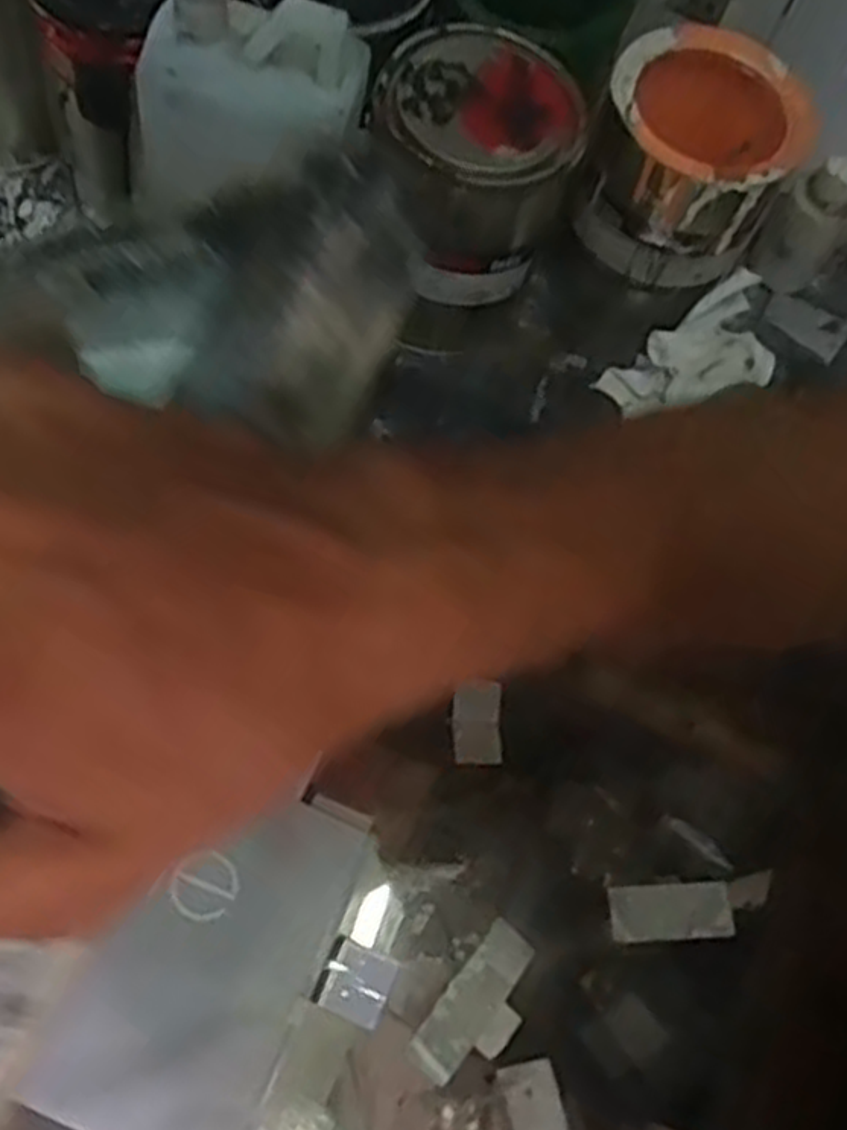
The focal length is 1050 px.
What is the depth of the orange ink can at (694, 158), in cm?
60.3
